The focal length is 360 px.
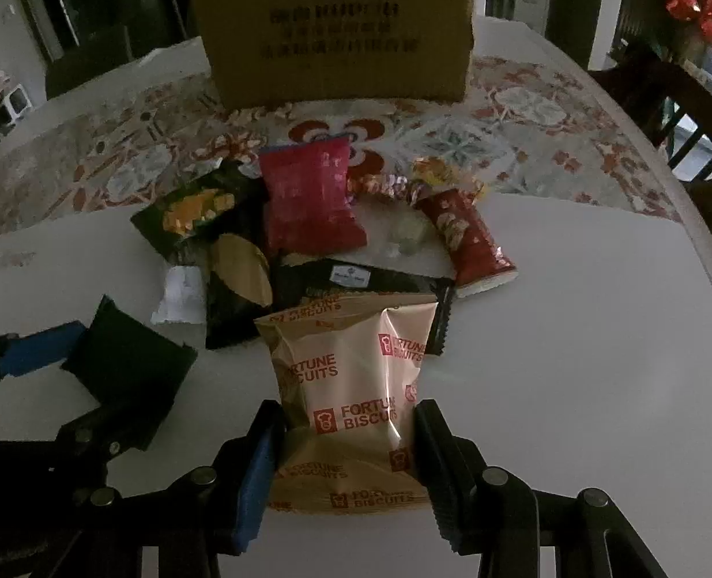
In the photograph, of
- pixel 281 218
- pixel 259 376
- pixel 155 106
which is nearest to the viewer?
pixel 259 376

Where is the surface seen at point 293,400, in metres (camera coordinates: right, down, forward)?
(-0.019, 0.033, 0.101)

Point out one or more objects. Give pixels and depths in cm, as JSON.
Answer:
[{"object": "red tube pack", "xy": [470, 238], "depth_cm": 16.4}, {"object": "black packet", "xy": [360, 279], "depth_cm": 16.5}, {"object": "pink bag", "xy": [311, 201], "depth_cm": 17.9}, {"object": "round white table", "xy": [602, 377], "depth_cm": 14.0}, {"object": "cardboard box", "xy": [337, 19], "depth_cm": 22.3}, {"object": "small white wrapper", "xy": [179, 296], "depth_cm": 16.4}]

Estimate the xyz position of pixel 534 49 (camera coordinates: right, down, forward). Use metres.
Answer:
(0.267, -0.364, 0.396)

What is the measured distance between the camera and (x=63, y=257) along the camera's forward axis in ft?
0.709

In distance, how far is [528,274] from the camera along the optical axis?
174mm

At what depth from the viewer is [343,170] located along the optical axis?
0.615 ft

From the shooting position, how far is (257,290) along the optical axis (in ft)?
0.521

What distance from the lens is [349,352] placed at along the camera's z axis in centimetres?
10.4

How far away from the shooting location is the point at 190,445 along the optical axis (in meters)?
0.135

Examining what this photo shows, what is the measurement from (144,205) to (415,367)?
23.6cm

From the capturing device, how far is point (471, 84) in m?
0.306

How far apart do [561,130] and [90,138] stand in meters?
0.545

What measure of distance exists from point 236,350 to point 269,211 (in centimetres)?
7.5

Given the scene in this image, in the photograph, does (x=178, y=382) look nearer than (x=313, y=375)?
No

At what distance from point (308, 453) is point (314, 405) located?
0.048 feet

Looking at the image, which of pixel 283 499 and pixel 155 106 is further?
pixel 155 106

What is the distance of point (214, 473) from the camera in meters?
0.071
